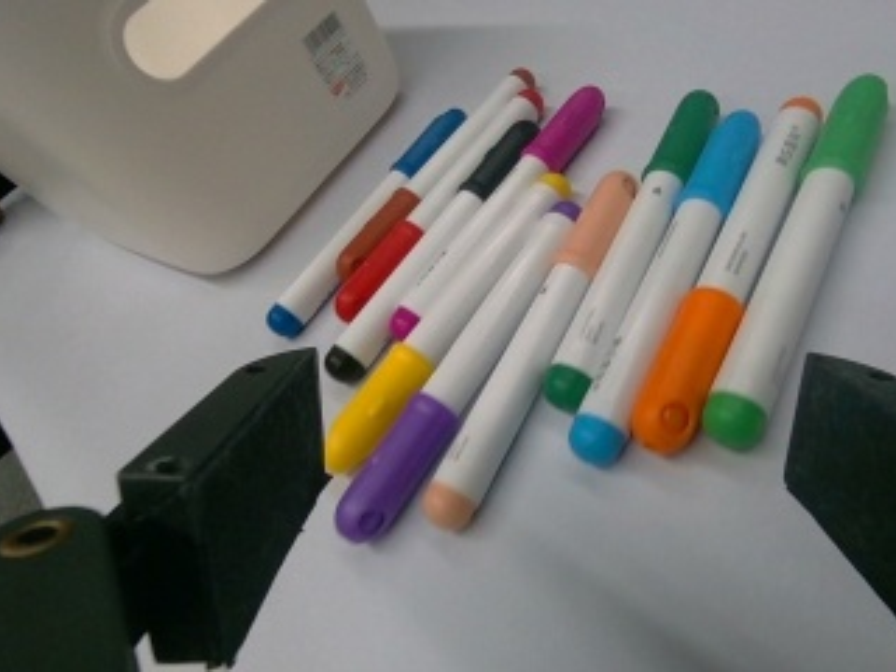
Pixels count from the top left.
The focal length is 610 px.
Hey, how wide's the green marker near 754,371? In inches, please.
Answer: I'd estimate 0.6 in.
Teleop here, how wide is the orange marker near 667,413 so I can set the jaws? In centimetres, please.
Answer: That'd be about 1.4 cm.
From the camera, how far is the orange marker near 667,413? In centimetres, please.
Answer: Around 15.6 cm.
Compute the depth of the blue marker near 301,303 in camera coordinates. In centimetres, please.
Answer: The depth is 25.6 cm.
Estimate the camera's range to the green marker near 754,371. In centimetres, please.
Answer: About 15.4 cm.
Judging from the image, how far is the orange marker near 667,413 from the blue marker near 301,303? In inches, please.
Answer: Around 6.5 in.
